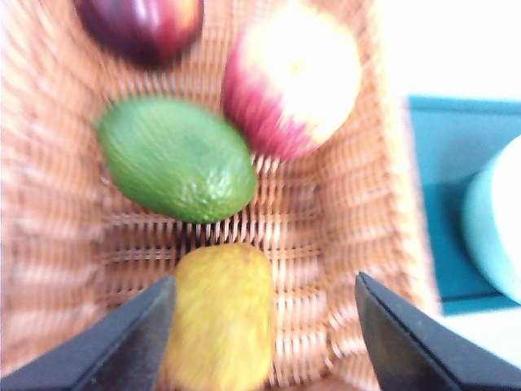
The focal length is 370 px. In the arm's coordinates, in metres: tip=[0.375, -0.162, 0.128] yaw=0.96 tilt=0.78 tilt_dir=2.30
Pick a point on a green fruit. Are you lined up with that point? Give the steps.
Green fruit: at (176, 159)
Where the gripper would land if it went straight down: (244, 302)
Offset right in the picture ~ -0.036 m
Offset up in the picture ~ 0.064 m
Picture right, in the arm's axes = (cos(yaw), sin(yaw)) = (cos(0.96), sin(0.96)) = (0.574, 0.819)
Picture up, in the arm's axes = (-sin(yaw), cos(yaw)) = (-0.819, 0.574)
Move = offset right * picture right + offset up * picture up = -0.036 * (0.574, 0.819) + 0.064 * (-0.819, 0.574) = (-0.073, 0.007) m
New position = tip + move = (0.375, -0.162) + (-0.073, 0.007) = (0.302, -0.155) m
Distance to move = sqrt((-0.073)**2 + 0.007**2) = 0.073 m
Lined up (within 0.02 m)? 0.073 >= 0.02, so no
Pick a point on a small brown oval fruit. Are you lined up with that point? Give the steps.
Small brown oval fruit: at (220, 314)
Where the gripper would land if it went straight down: (244, 302)
Offset right in the picture ~ -0.011 m
Offset up in the picture ~ -0.005 m
Picture right, in the arm's axes = (cos(yaw), sin(yaw)) = (cos(0.96), sin(0.96)) = (0.574, 0.819)
Picture up, in the arm's axes = (-sin(yaw), cos(yaw)) = (-0.819, 0.574)
Move = offset right * picture right + offset up * picture up = -0.011 * (0.574, 0.819) + (-0.005) * (-0.819, 0.574) = (-0.002, -0.012) m
New position = tip + move = (0.375, -0.162) + (-0.002, -0.012) = (0.373, -0.174) m
Distance to move = sqrt((-0.002)**2 + (-0.012)**2) = 0.012 m
Lined up (within 0.02 m)? 0.012 < 0.02, so yes
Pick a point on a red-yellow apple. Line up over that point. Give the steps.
Red-yellow apple: at (294, 78)
Where the gripper would land if it went straight down: (244, 302)
Offset right in the picture ~ 0.015 m
Offset up in the picture ~ 0.100 m
Picture right, in the arm's axes = (cos(yaw), sin(yaw)) = (cos(0.96), sin(0.96)) = (0.574, 0.819)
Picture up, in the arm's axes = (-sin(yaw), cos(yaw)) = (-0.819, 0.574)
Move = offset right * picture right + offset up * picture up = 0.015 * (0.574, 0.819) + 0.100 * (-0.819, 0.574) = (-0.073, 0.070) m
New position = tip + move = (0.375, -0.162) + (-0.073, 0.070) = (0.302, -0.092) m
Distance to move = sqrt((-0.073)**2 + 0.070**2) = 0.101 m
Lined up before moving (within 0.02 m)? 0.101 >= 0.02, so no
